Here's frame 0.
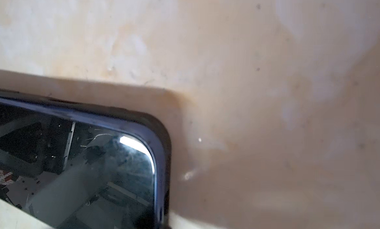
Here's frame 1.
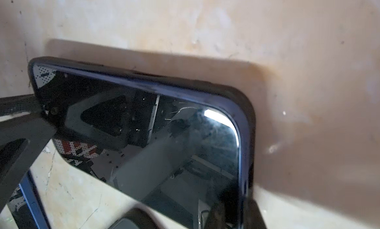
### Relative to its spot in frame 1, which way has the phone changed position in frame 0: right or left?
left

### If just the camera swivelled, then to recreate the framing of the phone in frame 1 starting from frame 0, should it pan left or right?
left

